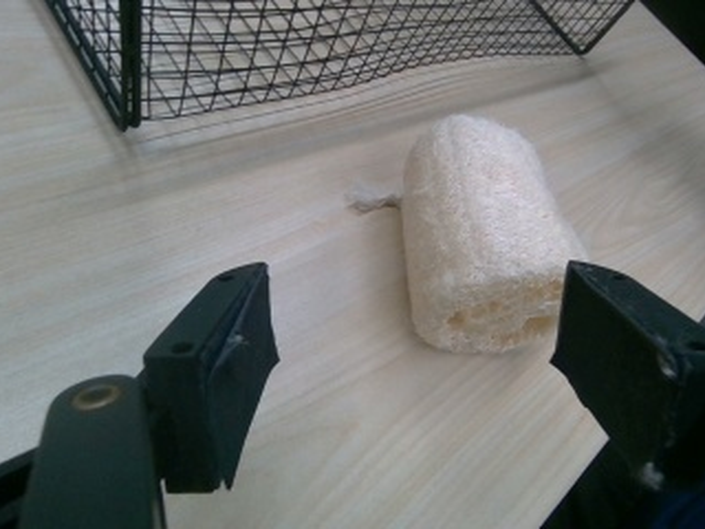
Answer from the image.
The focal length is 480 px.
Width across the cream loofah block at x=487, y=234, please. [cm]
Around 5.7 centimeters
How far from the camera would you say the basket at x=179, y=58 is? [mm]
Around 215 millimeters
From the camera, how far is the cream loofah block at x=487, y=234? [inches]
Around 6.1 inches
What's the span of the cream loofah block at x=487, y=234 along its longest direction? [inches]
Around 3.6 inches
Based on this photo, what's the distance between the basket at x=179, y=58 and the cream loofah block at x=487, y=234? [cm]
Around 16.2 centimeters
